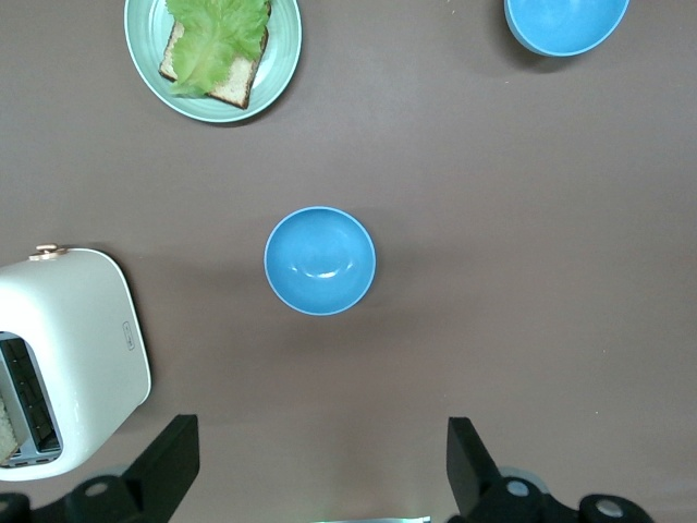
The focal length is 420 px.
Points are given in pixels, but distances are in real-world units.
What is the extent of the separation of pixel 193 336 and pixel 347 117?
35.8cm

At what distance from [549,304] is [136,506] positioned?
576mm

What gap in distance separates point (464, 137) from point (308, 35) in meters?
0.224

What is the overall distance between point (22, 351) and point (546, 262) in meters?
0.623

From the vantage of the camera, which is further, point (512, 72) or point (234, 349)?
point (234, 349)

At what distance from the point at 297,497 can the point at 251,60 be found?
0.615 meters

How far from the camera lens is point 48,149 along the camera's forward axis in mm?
522

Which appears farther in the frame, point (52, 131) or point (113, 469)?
point (113, 469)

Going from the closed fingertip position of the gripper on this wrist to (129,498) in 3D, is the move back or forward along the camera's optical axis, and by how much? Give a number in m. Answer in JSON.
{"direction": "back", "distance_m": 0.064}

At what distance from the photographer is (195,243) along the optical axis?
0.551 meters

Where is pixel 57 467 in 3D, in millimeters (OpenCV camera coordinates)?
(-317, 217, 450)

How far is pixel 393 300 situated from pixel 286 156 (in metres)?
0.233

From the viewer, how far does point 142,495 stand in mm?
111

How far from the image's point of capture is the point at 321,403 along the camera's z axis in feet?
1.992

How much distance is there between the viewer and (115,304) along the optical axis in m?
0.522

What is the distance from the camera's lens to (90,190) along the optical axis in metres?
0.534

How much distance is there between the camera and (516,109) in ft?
1.697

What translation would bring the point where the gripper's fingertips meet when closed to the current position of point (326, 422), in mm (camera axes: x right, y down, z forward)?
(-27, 165, 450)

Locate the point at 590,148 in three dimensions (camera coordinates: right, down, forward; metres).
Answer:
(0.302, -0.148, 0.529)

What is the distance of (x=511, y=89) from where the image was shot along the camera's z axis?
51.2 centimetres

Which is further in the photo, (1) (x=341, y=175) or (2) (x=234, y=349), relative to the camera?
(2) (x=234, y=349)

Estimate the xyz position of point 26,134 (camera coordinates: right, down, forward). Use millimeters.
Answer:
(-402, -163, 517)

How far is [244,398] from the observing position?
604 mm

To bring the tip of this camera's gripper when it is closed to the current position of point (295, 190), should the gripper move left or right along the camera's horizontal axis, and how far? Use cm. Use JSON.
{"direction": "left", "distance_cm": 6.1}

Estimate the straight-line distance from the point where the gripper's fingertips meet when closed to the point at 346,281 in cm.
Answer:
38.1
